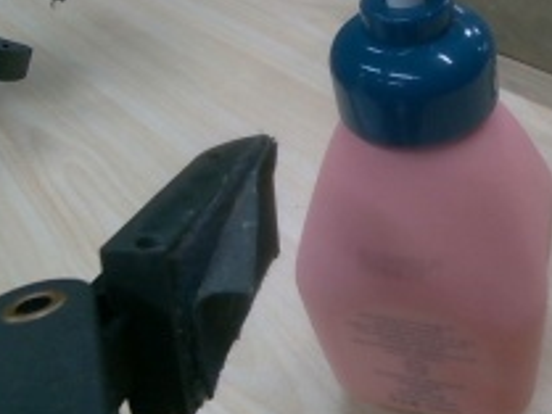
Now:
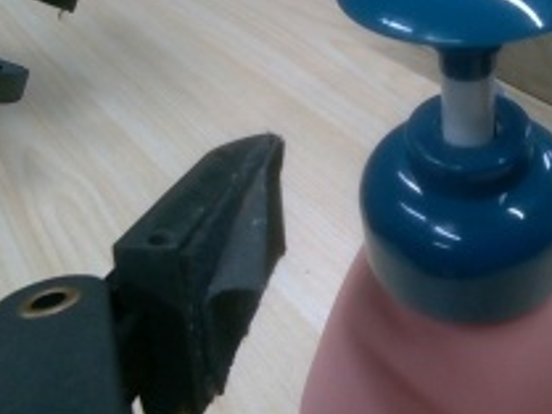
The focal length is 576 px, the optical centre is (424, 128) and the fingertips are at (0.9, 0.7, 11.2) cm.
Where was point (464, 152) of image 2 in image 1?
[403, 11]
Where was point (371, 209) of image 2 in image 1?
[339, 68]
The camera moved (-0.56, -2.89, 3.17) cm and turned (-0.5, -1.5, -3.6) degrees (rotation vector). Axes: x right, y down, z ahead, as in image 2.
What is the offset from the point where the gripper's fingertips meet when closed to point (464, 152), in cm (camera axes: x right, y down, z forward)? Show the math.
Match in image 1: (403, 11)
Lens distortion: small
Corrected for the turn = (403, 11) rotated by (0.5, 1.5, 3.6) degrees = (426, 5)
Parallax in y = 5 - 152 = -147 px
Pixels from centre = 5 - 128 = -123 px
Depth = (focal length * move down - pixels from centre * move ahead) / parallax = (576 * (-2.89) - (-123) * 3.17) / (-147) = (-1664.64 - (-389.91)) / (-147) = -1274.73 / (-147) = 8.7 cm
Right of the camera = (x - centre x) * depth / focal length = (464 - 424) * 8.7 / 576 = 0.6 cm
Down from the camera = (y - centre y) * depth / focal length = (152 - 128) * 8.7 / 576 = 0.4 cm
Offset = (right, down, depth) - fingertips = (0.6, 0.4, 8.7) - (0.9, 0.7, 11.2) = (-0.3, -0.3, -2.5) cm
Between the fingers? maybe
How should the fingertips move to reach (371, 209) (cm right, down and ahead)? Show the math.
Match in image 1: (339, 68)
Lens distortion: small
Corrected for the turn = (339, 68) rotated by (0.5, 1.5, 3.6) degrees = (358, 58)
Parallax in y = 58 - 209 = -151 px
Pixels from centre = 58 - 128 = -70 px
Depth = (focal length * move down - pixels from centre * move ahead) / parallax = (576 * (-2.89) - (-70) * 3.17) / (-151) = (-1664.64 - (-221.9)) / (-151) = -1442.74 / (-151) = 9.6 cm
Right of the camera = (x - centre x) * depth / focal length = (371 - 424) * 9.6 / 576 = -0.9 cm
Down from the camera = (y - centre y) * depth / focal length = (209 - 128) * 9.6 / 576 = 1.4 cm
Offset = (right, down, depth) - fingertips = (-0.9, 1.4, 9.6) - (0.9, 0.7, 11.2) = (-1.8, 0.7, -1.6) cm
Between the fingers? yes
